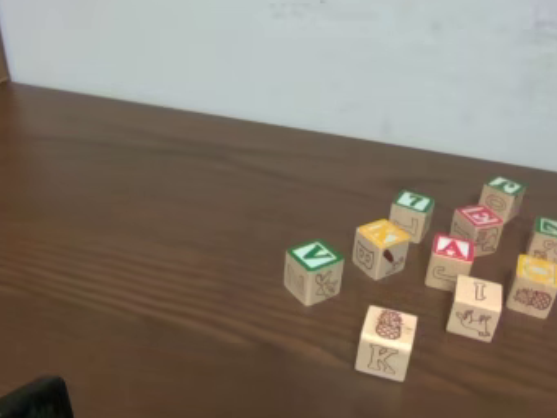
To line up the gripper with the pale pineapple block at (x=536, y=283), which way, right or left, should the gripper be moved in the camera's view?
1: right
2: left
1

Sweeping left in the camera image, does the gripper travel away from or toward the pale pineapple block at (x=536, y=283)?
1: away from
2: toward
1

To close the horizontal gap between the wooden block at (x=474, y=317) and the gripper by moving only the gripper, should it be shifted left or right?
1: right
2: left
1

